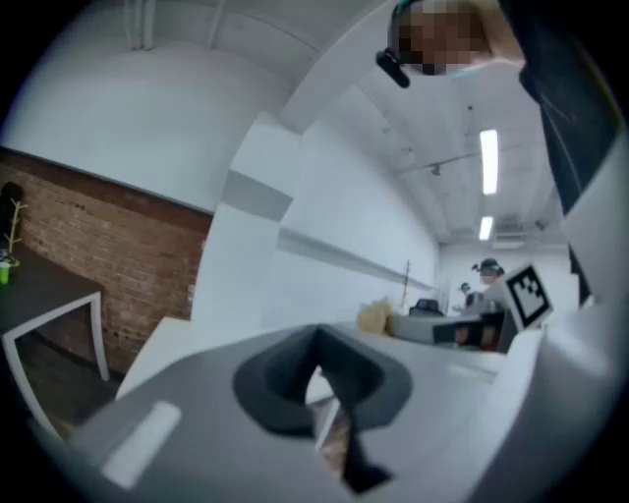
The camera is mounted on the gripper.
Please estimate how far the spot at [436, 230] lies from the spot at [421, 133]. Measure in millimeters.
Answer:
3169
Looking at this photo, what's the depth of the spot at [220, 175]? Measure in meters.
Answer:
0.802
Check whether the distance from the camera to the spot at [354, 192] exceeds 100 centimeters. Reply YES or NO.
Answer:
YES
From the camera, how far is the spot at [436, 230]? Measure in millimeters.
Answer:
3625
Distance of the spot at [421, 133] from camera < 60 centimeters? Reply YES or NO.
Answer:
NO
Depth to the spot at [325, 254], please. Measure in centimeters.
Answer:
143.7
